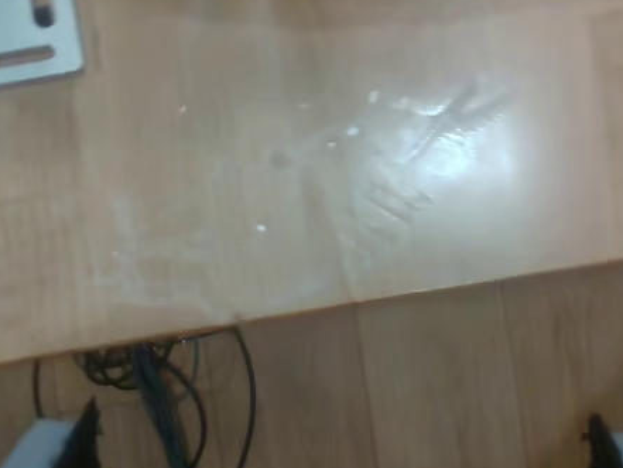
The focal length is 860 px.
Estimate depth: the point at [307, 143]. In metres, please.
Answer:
0.364 m
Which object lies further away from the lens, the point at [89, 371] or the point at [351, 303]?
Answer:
the point at [89, 371]
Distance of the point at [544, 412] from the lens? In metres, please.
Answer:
1.127 m
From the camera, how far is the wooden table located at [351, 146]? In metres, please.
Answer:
0.363 m
